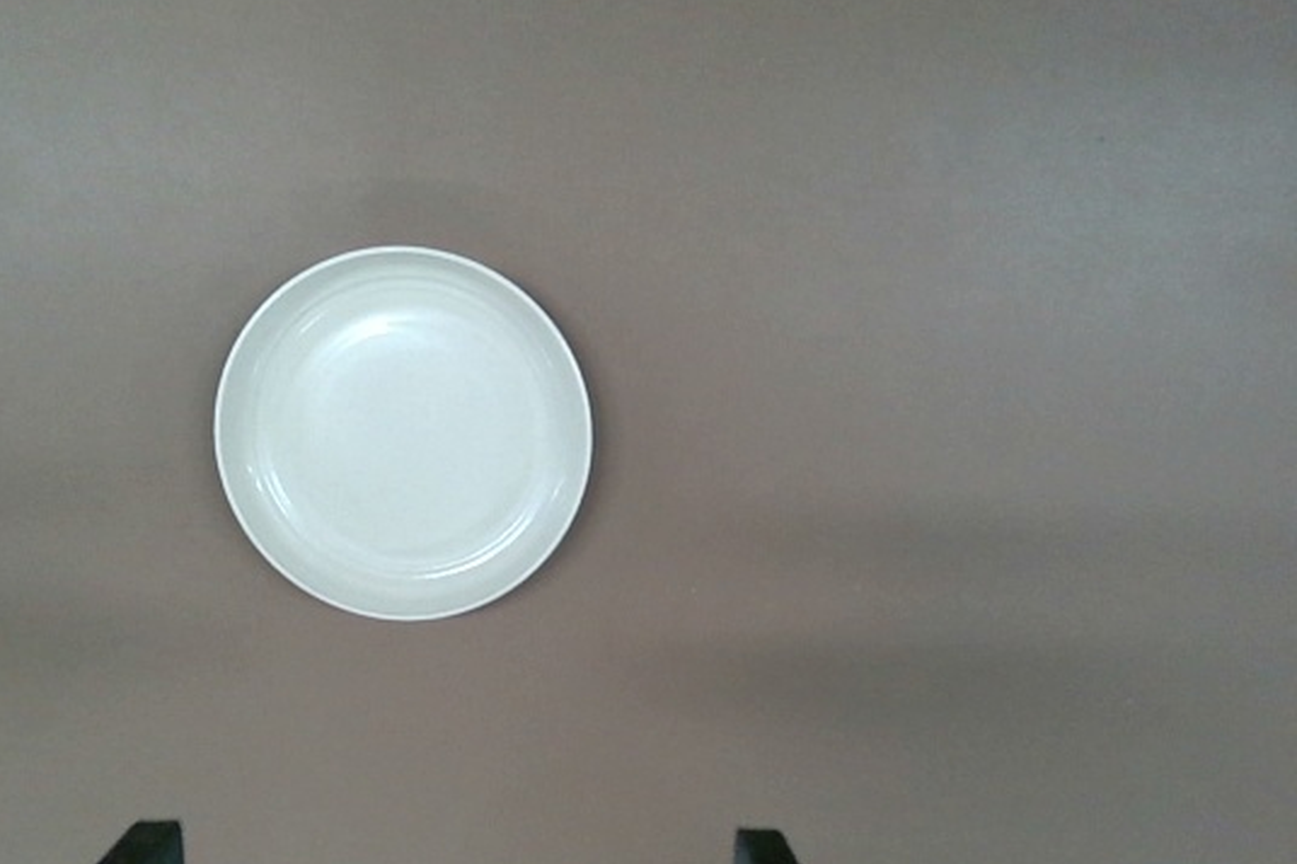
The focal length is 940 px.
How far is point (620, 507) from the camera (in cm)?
52.3
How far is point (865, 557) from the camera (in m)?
0.527
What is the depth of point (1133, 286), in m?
0.494
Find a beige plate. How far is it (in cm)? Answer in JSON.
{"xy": [405, 432], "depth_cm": 51.3}
